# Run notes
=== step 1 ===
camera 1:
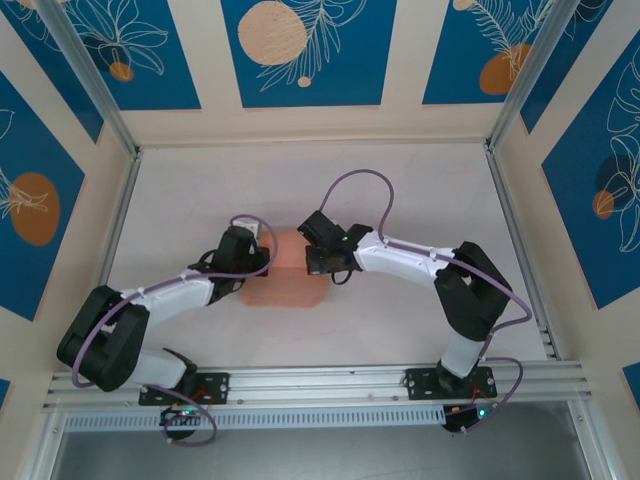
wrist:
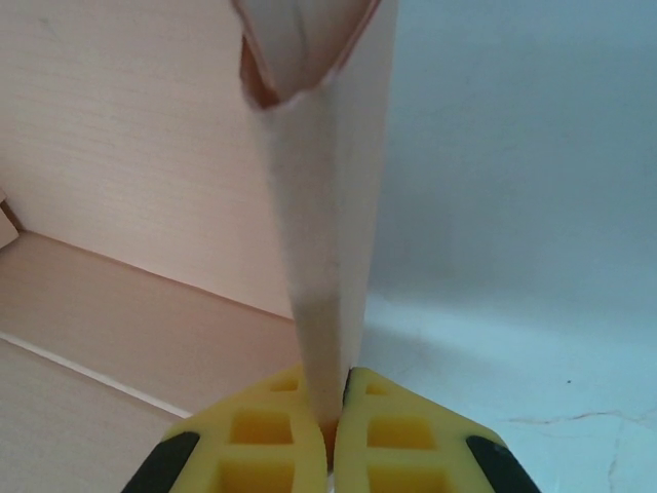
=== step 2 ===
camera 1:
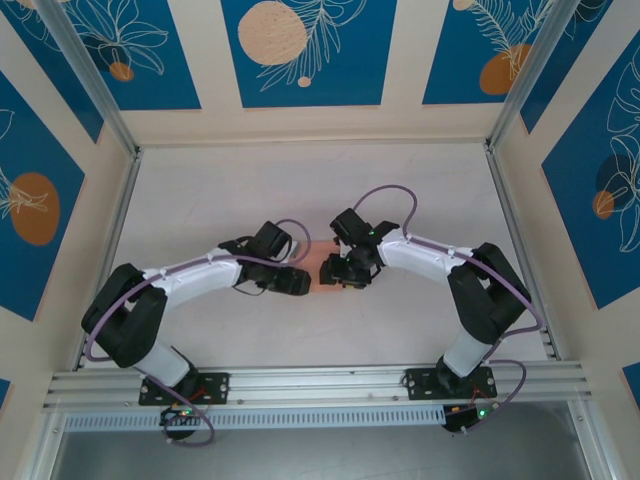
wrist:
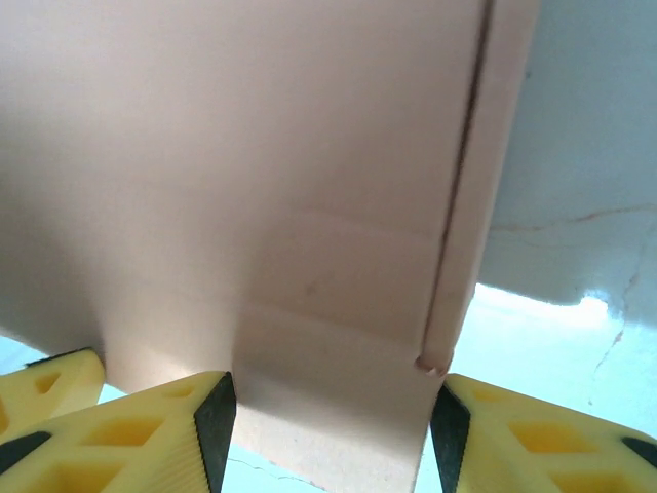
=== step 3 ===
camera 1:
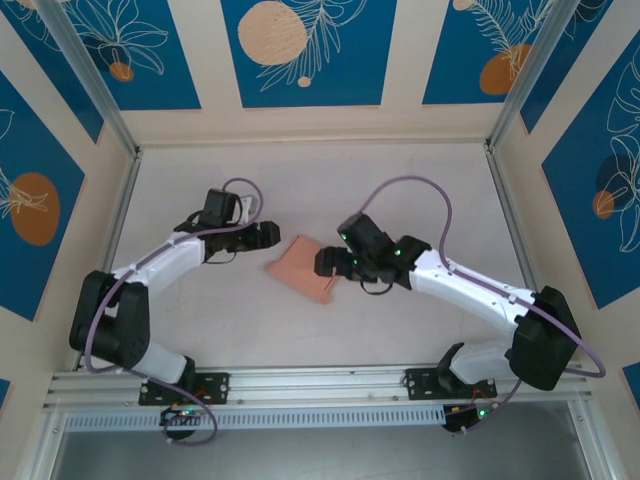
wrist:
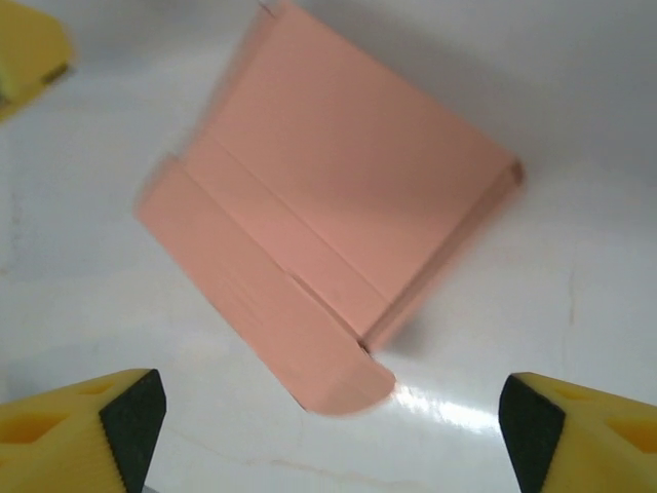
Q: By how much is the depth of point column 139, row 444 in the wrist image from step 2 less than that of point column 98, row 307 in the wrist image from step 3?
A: 10.4 inches
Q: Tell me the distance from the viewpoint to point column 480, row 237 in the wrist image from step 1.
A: 5.7 inches
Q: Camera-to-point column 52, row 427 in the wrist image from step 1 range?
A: 3.3 inches
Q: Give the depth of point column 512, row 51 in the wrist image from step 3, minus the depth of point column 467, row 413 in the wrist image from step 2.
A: 4.7 inches
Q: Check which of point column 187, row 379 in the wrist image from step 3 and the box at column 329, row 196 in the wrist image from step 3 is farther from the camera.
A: Point column 187, row 379 in the wrist image from step 3
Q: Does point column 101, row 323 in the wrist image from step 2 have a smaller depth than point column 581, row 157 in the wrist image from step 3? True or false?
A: True
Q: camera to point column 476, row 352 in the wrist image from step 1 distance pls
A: 5.8 inches
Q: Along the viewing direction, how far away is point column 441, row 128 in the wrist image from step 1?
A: 5.7 inches
